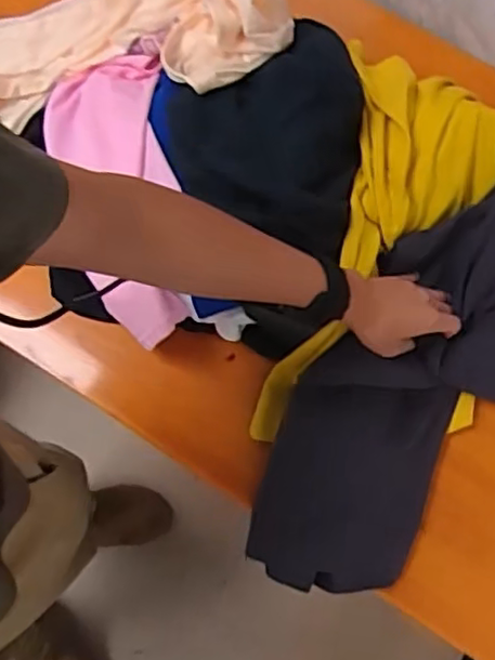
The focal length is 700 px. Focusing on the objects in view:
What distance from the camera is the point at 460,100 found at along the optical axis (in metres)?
0.683

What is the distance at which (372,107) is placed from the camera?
68.0 centimetres

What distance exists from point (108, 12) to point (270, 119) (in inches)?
9.30

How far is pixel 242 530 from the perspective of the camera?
4.536 feet

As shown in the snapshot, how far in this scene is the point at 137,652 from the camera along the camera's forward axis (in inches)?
53.68

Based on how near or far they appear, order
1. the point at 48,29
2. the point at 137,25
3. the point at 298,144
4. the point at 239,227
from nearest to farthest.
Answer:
the point at 239,227 < the point at 298,144 < the point at 137,25 < the point at 48,29

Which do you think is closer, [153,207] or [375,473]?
[153,207]

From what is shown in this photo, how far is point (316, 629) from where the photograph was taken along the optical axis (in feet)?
4.436

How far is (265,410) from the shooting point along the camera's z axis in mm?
705

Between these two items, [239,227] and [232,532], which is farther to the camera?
[232,532]

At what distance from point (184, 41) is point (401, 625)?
3.661 feet

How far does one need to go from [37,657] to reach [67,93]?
86.8 centimetres

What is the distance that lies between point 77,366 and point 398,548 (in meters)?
0.365

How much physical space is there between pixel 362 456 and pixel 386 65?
41.8 centimetres

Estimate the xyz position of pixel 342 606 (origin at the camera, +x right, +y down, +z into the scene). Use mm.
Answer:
(183, 526, 1352)

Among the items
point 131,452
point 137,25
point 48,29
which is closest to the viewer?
point 137,25

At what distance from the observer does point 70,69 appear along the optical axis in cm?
75.7

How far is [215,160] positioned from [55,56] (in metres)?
0.268

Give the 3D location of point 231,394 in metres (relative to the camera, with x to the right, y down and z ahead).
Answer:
(-0.016, 0.066, 0.734)

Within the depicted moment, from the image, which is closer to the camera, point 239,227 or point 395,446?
point 239,227

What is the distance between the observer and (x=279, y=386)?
0.698m

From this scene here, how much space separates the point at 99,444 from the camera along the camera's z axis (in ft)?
4.431

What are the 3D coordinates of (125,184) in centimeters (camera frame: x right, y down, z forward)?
(-8.1, -9.7, 46.3)
